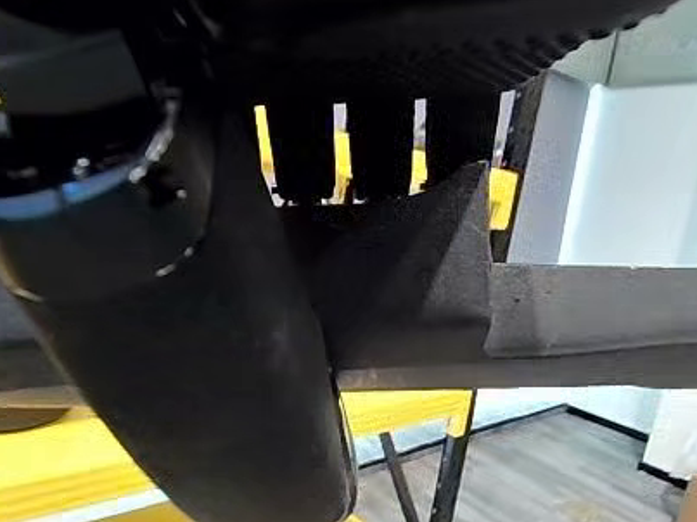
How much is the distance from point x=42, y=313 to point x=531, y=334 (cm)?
7.7 centimetres.
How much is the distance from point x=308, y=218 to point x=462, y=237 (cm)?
2.8 centimetres.
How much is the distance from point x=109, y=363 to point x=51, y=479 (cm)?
46.1 centimetres.
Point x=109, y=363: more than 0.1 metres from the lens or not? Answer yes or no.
No.
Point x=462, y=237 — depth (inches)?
3.7 inches.
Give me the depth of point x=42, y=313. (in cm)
6.2 centimetres.
